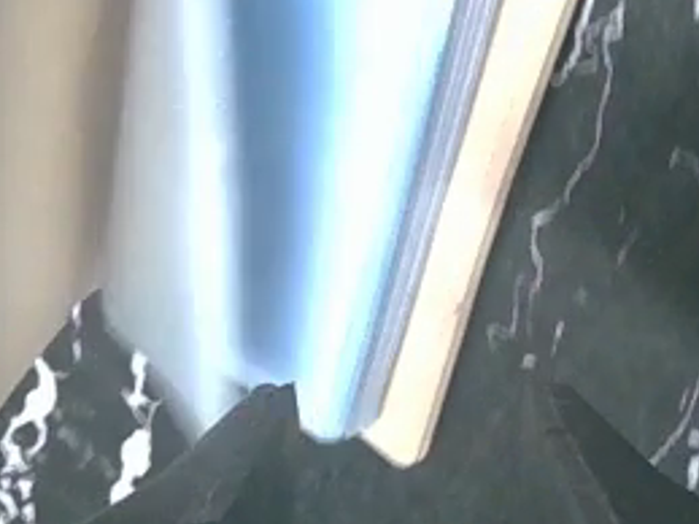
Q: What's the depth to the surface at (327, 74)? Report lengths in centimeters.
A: 19.4 centimeters
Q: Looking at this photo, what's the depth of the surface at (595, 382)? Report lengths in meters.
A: 0.193 meters
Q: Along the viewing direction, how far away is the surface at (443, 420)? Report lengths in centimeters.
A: 21.7 centimeters
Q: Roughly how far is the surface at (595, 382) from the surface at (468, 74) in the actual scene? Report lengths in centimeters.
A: 5.5 centimeters
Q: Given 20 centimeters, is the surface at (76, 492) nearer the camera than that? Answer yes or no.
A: no
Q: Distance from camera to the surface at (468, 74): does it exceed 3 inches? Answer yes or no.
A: yes
